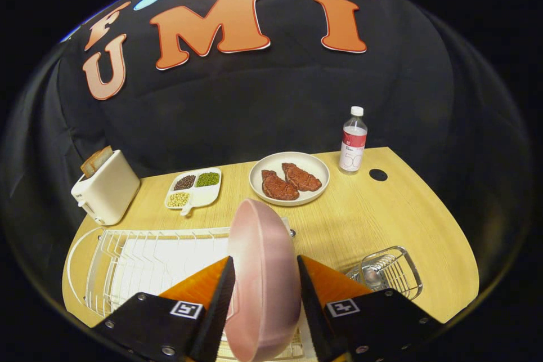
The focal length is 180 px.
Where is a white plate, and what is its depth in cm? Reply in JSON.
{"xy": [306, 161], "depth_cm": 49.3}
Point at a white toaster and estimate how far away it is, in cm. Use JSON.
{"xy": [114, 189], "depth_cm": 38.7}
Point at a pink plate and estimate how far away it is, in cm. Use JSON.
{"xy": [264, 307], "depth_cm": 7.2}
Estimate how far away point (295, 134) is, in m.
0.57
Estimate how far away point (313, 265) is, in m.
0.12
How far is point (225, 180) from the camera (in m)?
0.50
